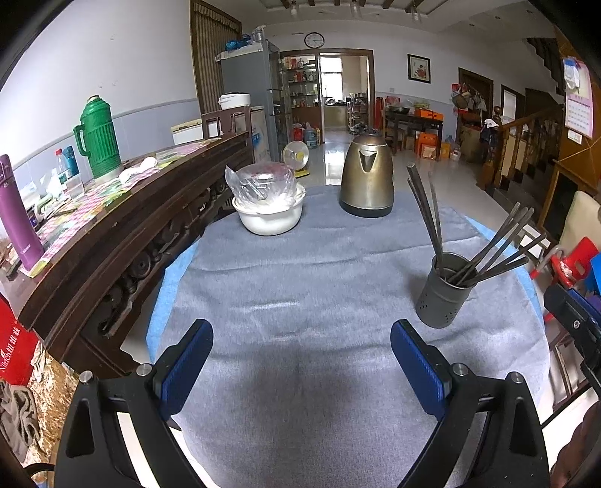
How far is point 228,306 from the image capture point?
0.398 m

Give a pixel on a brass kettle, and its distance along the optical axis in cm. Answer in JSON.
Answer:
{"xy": [368, 176], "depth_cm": 54.7}

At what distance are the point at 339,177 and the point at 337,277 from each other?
240.2cm

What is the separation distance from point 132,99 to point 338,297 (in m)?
1.923

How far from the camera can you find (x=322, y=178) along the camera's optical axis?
8.465 ft

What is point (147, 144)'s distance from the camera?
1.350 metres

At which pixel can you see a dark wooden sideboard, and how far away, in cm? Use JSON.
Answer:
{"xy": [124, 225], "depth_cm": 35.3}

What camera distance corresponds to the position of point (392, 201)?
1.991 feet

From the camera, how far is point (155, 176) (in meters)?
0.438

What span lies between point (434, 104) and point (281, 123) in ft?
10.551

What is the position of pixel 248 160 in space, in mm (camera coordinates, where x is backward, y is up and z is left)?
(-933, 430, 228)

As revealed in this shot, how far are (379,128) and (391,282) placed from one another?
443.7 cm

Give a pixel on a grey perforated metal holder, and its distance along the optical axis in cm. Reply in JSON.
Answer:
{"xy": [443, 291], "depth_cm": 28.2}

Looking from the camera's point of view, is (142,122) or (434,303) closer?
(434,303)

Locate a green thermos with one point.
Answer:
[97, 136]

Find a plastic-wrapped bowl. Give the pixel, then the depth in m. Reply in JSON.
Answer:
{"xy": [269, 200], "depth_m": 0.499}

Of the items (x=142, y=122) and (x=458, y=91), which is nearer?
(x=142, y=122)

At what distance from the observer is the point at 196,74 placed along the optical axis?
1.710 meters

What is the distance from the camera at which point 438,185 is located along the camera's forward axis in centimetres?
239.2

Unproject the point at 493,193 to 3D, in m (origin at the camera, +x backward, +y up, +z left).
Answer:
(-2.130, 0.848, -2.526)

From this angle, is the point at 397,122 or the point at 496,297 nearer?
the point at 496,297

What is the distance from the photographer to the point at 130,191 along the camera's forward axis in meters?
0.380
